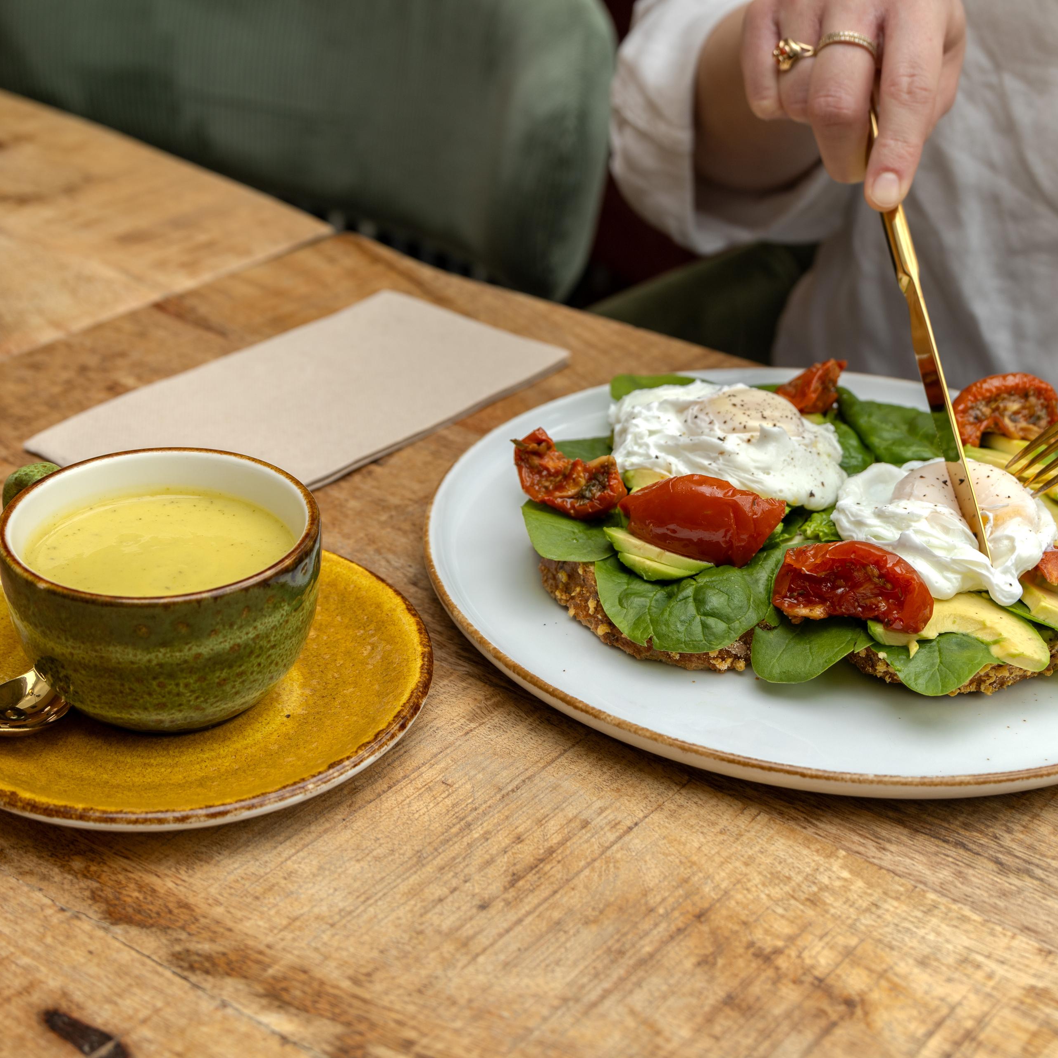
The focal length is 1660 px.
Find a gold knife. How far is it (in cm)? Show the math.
Position in the image: (932, 365)
Opposite edges: (875, 111), (982, 552)
Size in pixels = √((982 - 875)² + (552 - 111)²) = 454 px
True size ≈ 15.3 cm
Distance from the camera = focal length · true size / size in pixels = 1660 · 15.3 / 454 = 55.9 cm
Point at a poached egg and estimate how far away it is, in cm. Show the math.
Position in the image: (729, 440)
Opposite edges: (608, 413), (843, 471)
Size in pixels = √((843 - 608)² + (471 - 413)²) = 242 px
True size ≈ 8.3 cm
Distance from the camera = focal length · true size / size in pixels = 1660 · 8.3 / 242 = 56.9 cm
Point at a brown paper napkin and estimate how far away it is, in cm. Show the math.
Position in the image: (319, 391)
Opposite edges: (24, 443), (567, 352)
Size in pixels = √((567 - 24)² + (443 - 352)²) = 551 px
True size ≈ 22.5 cm
Distance from the camera = focal length · true size / size in pixels = 1660 · 22.5 / 551 = 67.8 cm
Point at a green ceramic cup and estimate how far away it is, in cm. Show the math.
Position in the image: (162, 630)
Opposite edges: (3, 576), (311, 614)
Size in pixels = √((311 - 3)² + (614 - 576)²) = 310 px
True size ≈ 8.4 cm
Distance from the camera = focal length · true size / size in pixels = 1660 · 8.4 / 310 = 45.0 cm
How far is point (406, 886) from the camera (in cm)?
44.8
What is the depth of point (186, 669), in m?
0.44
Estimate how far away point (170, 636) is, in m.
0.43
